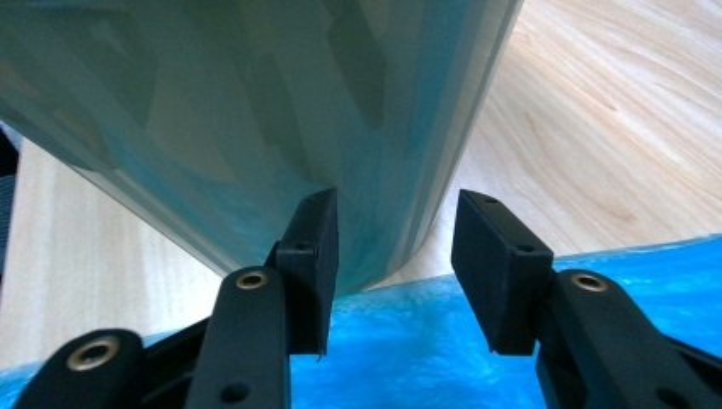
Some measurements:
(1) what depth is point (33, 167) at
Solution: 26.6 centimeters
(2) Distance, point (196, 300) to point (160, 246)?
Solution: 4.6 centimeters
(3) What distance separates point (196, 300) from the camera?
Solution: 20.2 centimeters
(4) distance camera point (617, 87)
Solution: 27.5 centimeters
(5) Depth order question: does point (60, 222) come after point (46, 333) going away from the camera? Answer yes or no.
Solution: yes
